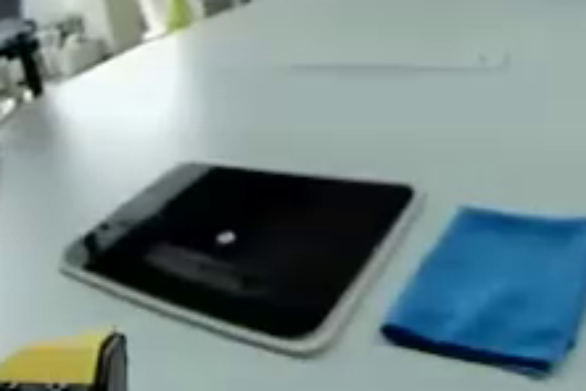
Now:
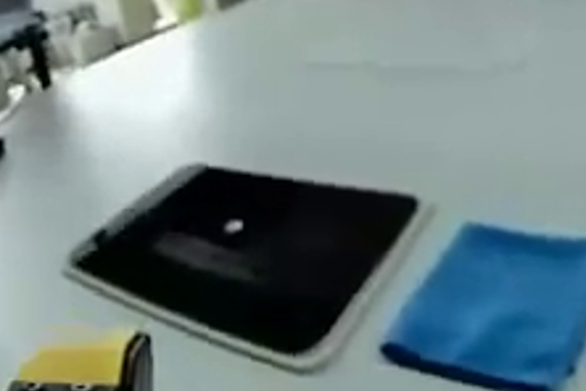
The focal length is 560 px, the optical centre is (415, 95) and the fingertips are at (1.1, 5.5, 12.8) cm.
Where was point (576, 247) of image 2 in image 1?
[572, 226]
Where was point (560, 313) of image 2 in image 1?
[558, 289]
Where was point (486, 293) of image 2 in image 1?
[483, 274]
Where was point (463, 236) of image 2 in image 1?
[459, 220]
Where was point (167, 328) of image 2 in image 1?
[163, 319]
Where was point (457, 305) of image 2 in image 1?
[455, 286]
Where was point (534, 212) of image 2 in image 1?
[527, 196]
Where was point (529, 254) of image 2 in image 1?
[525, 235]
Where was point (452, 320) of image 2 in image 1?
[450, 301]
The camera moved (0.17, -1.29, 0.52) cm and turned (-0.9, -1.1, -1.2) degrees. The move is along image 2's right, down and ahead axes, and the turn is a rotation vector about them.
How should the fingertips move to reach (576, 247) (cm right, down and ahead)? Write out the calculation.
Match in image 1: (572, 226)
Lens distortion: noticeable, but triangulation still works here
With the camera's turn undone = (572, 226) rotated by (0.9, 1.1, 1.2) degrees = (580, 221)
Parallax in y = 221 - 247 = -26 px
Pixels from centre = 221 - 95 = 126 px
Depth = (focal length × move down - pixels from centre × move ahead) / parallax = (560 × (-1.29) - 126 × 0.52) / (-26) = (-722.4 - 65.52) / (-26) = -787.92 / (-26) = 30.3 cm
Right of the camera ≈ 9.2 cm
Down from the camera ≈ 8.7 cm
From the fingertips = (right, down, depth) - fingertips = (9.2, 8.7, 30.3) - (1.1, 5.5, 12.8) = (8.1, 3.2, 17.5) cm
Between the fingers? no
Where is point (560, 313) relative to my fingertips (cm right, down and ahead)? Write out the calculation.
Match in image 1: (558, 289)
Lens distortion: too large to triangulate
Estimated depth ≈ 26.0 cm
Right of the camera ≈ 7.3 cm
Down from the camera ≈ 10.9 cm
From the fingertips = (right, down, depth) - fingertips = (7.3, 10.9, 26.0) - (1.1, 5.5, 12.8) = (6.2, 5.4, 13.2) cm
Between the fingers? no
